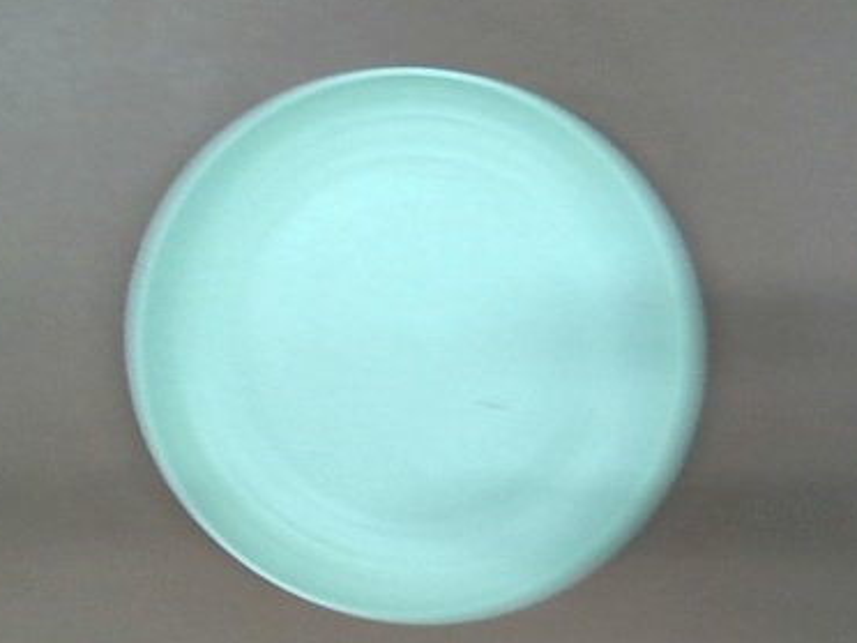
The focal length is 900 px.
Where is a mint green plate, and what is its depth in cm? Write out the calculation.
Position in the image: (415, 356)
Edges: (127, 345), (701, 345)
Apparent size = 701 - 127 = 574 px
Real size ≈ 23.2 cm
Distance from the camera = focal length · real size / apparent size = 900 · 23.2 / 574 = 36.4 cm
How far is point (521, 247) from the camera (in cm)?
36.9
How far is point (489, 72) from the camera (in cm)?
35.7
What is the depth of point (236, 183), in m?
0.36
